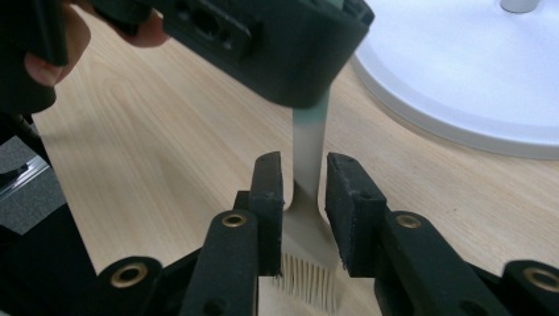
the surface at column 210, row 159/the surface at column 481, row 121 closer to camera	surface at column 481, row 121
greater camera distance (the surface at column 423, row 287, the surface at column 518, row 84)	surface at column 518, row 84
the surface at column 441, row 25 / the surface at column 518, row 84 distance (mm)	61
far object the surface at column 265, row 231 vs the surface at column 160, row 86	surface at column 160, row 86
viewer distance to the surface at column 441, row 25 (mm)	183
the surface at column 481, row 121 → the surface at column 210, row 159 length (mm)	155
